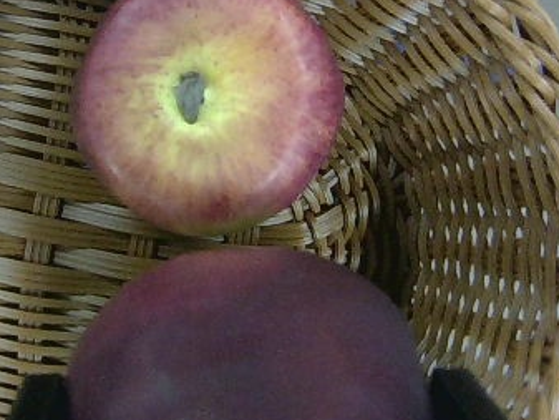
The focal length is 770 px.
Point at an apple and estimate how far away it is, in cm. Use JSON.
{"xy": [208, 102], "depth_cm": 18.7}
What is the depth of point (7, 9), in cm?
25.7
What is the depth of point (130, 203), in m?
0.200
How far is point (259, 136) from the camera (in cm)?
18.7
